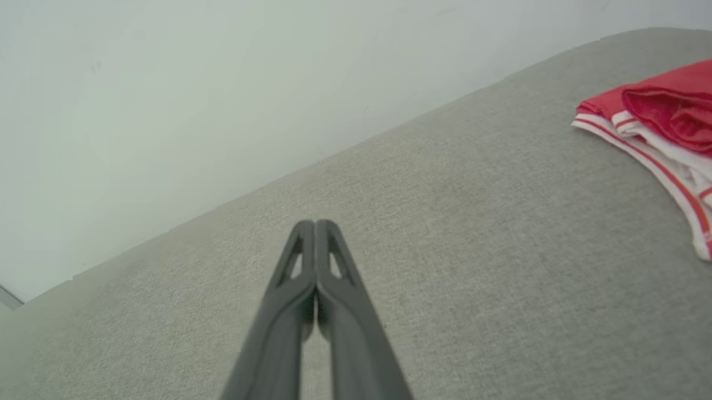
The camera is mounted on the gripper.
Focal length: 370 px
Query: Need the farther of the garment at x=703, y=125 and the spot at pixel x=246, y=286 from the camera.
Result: the spot at pixel x=246, y=286
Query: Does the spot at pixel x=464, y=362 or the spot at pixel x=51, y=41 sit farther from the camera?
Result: the spot at pixel x=51, y=41
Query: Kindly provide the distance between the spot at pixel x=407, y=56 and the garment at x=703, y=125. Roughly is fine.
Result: approximately 0.45 m
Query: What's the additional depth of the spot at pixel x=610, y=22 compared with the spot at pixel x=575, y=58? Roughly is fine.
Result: approximately 0.17 m
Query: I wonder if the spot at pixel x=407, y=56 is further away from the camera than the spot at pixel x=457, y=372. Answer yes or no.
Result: yes
